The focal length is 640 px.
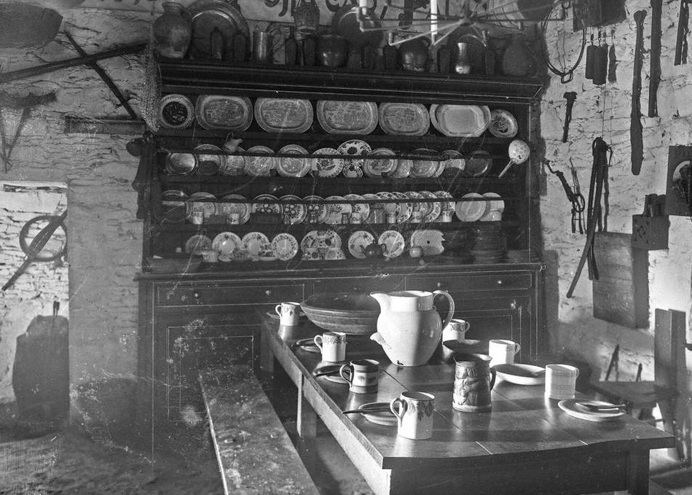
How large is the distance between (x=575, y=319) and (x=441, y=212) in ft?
4.17

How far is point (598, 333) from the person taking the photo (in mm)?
4433

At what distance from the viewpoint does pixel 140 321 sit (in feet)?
13.5

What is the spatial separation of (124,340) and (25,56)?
6.54 ft

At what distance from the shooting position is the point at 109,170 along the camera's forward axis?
4401 millimetres

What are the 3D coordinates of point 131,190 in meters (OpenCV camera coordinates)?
(-1.47, -0.39, 4.44)

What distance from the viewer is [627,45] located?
4114mm

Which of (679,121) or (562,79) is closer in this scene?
(679,121)

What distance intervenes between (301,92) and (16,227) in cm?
213

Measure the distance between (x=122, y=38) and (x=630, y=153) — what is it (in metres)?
3.49

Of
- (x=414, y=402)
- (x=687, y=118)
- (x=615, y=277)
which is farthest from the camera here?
(x=615, y=277)

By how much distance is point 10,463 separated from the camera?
362 cm

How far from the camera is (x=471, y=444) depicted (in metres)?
1.59

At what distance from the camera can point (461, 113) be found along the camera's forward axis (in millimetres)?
5004

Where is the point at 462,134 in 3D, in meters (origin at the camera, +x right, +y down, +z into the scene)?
(0.91, -0.88, 4.95)

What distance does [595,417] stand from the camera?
1746mm

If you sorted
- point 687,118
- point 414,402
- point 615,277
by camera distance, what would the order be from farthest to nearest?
point 615,277, point 687,118, point 414,402

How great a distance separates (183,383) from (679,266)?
3146 mm

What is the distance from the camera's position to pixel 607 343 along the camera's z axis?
4340 millimetres

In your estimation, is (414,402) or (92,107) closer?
(414,402)

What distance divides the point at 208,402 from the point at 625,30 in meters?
3.47

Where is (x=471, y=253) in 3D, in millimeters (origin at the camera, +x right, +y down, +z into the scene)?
(943, 43, 4768)

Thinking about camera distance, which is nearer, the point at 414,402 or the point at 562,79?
the point at 414,402
